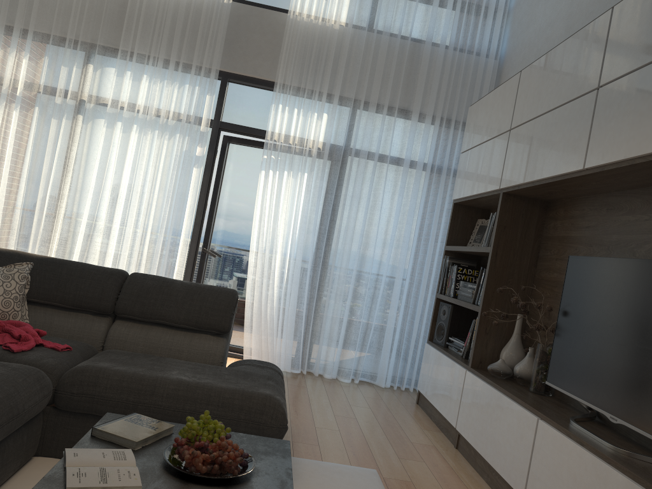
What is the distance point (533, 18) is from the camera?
14.9ft

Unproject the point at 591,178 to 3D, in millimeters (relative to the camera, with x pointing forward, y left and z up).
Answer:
(2727, -1281, 318)

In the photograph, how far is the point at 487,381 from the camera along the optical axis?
3.32 metres

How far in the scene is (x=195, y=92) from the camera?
490cm

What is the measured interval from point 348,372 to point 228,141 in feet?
7.75

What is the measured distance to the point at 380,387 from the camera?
16.3ft

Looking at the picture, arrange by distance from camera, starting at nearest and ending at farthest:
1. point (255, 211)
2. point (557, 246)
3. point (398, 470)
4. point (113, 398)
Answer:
1. point (113, 398)
2. point (398, 470)
3. point (557, 246)
4. point (255, 211)

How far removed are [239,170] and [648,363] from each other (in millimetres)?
3846

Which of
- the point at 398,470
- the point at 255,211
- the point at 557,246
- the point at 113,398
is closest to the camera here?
the point at 113,398

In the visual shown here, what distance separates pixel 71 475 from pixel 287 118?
371 centimetres

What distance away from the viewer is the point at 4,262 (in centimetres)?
314

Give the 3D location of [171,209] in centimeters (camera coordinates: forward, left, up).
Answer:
(486, 133, 30)

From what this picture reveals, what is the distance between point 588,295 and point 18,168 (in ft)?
14.4

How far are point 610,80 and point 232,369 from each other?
2.28 meters

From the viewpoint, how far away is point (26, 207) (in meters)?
4.71

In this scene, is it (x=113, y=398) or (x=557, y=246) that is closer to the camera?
(x=113, y=398)

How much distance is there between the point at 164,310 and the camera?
3139 mm

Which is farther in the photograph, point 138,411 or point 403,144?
point 403,144

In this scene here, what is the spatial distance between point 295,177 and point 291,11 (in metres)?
1.42

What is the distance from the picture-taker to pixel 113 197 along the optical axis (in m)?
4.69

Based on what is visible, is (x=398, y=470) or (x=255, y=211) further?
(x=255, y=211)

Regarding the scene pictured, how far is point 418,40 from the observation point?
16.7 feet

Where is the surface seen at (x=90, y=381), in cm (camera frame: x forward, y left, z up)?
(240, 100, -58)
